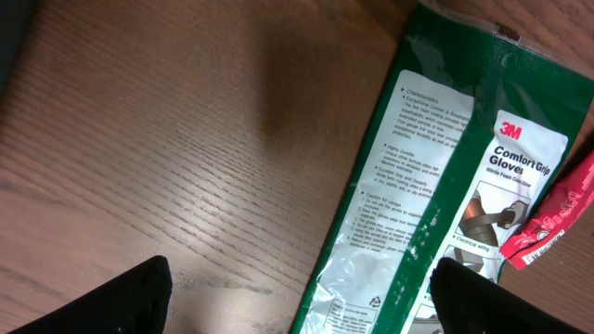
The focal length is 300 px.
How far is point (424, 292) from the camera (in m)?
0.21
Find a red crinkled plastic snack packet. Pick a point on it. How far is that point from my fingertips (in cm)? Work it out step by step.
Where the fingertips would meet: at (296, 274), depth ≈ 9.5 cm
Red crinkled plastic snack packet: at (568, 200), depth ≈ 20.1 cm
Ahead = object depth - fingertip depth = 20.1 - 9.5 = 10.6 cm
Right of the fingertips ≈ 18.2 cm
Down from the fingertips ≈ -1.1 cm
Distance = √(ahead² + right² + down²) = √(10.6² + 18.2² + (-1.1)²) = 21.1 cm
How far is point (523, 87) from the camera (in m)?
0.19
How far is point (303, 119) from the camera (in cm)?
19.4
